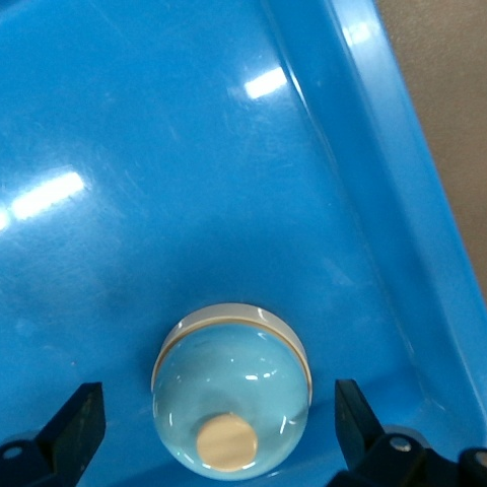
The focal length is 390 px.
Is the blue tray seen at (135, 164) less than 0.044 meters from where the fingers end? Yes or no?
No
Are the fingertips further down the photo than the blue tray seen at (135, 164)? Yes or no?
Yes
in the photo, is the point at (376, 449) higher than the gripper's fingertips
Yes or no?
No
